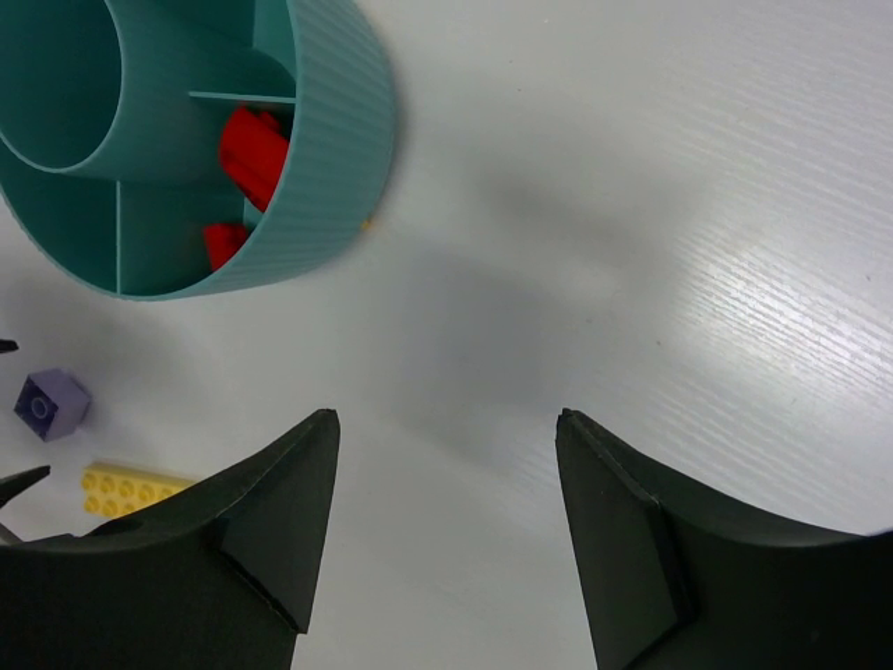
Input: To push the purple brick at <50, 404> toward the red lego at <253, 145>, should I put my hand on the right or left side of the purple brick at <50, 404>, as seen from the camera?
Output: Left.
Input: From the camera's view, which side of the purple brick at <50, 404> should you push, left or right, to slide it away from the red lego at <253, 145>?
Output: Right.
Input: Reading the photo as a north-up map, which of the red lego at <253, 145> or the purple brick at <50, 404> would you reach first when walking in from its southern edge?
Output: The purple brick.
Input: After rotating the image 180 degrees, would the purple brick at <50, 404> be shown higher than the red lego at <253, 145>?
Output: Yes.
